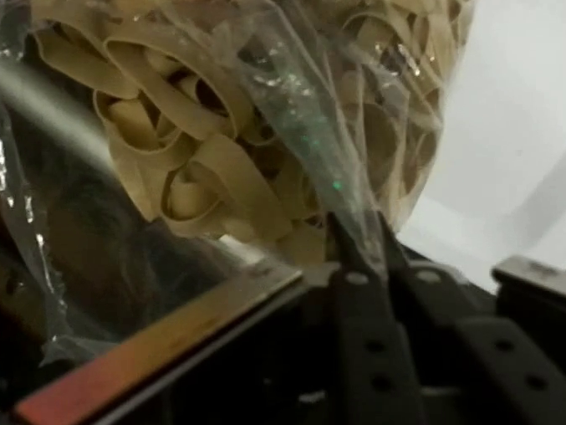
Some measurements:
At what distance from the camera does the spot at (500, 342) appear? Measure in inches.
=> 3.9 inches, roughly.
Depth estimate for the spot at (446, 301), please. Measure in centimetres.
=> Maybe 11.9 centimetres.
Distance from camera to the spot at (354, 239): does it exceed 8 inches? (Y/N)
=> N
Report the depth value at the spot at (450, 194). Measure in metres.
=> It's 0.378 metres away.
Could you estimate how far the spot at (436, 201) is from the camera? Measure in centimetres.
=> That's 38.6 centimetres.
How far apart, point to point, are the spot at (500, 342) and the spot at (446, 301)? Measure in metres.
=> About 0.020 metres.
